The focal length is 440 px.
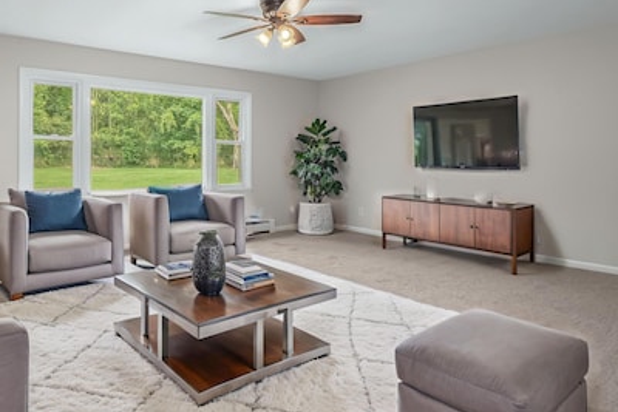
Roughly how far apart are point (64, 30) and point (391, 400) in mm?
4221

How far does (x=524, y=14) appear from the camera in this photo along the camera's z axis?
418 cm

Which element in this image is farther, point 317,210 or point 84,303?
point 317,210

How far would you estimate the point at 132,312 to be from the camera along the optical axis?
10.5 ft

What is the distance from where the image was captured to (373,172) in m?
6.64

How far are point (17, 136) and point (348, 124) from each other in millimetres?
4506

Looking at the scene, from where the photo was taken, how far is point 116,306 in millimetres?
3294

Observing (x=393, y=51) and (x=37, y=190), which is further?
(x=393, y=51)

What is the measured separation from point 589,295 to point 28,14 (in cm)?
536

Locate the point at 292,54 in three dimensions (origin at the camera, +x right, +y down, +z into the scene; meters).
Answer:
(-0.22, -1.86, 5.30)

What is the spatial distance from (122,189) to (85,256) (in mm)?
1674

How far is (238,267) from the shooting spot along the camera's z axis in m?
2.67

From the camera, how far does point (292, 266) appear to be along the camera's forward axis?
15.5 feet

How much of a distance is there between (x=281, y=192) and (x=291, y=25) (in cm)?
375

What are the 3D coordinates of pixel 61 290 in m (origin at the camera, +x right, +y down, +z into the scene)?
(-2.10, 0.72, 3.57)

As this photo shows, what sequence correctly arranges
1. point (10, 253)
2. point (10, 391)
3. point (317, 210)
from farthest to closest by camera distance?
1. point (317, 210)
2. point (10, 253)
3. point (10, 391)

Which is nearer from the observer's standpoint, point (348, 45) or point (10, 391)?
point (10, 391)

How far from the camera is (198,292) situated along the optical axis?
2.44m

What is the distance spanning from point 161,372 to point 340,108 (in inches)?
210

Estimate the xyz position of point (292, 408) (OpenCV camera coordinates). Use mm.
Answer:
(-92, 916, 2139)

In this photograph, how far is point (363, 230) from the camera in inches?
270

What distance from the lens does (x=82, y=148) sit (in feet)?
15.5

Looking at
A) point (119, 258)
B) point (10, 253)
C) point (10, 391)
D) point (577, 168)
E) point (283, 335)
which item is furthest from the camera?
point (577, 168)
